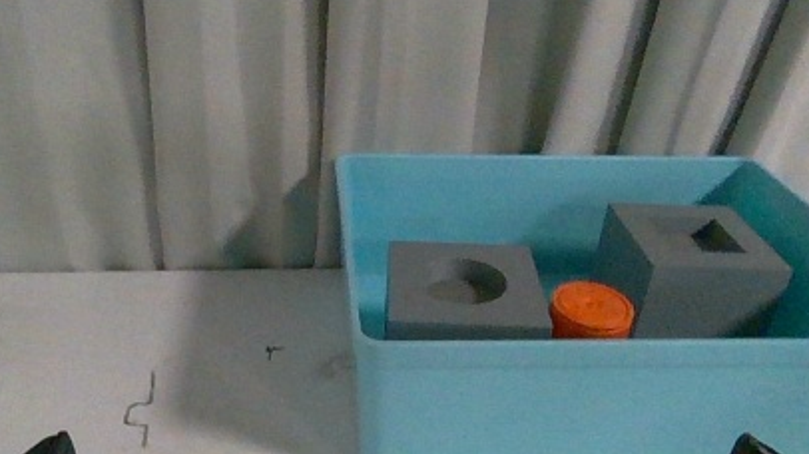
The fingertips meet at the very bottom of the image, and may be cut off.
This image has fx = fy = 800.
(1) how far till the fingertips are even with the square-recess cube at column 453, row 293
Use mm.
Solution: 323 millimeters from the fingertips.
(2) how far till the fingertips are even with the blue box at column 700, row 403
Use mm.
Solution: 245 millimeters from the fingertips.
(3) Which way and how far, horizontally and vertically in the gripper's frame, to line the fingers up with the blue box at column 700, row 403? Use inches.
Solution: In the gripper frame, pointing the fingers straight at the blue box at column 700, row 403 calls for a shift of 7.6 inches to the right and 7.6 inches down.
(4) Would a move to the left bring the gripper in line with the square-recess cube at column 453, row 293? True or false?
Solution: false
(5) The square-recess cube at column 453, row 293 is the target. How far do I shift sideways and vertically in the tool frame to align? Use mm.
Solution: It's 75 millimeters to the right and 174 millimeters down.
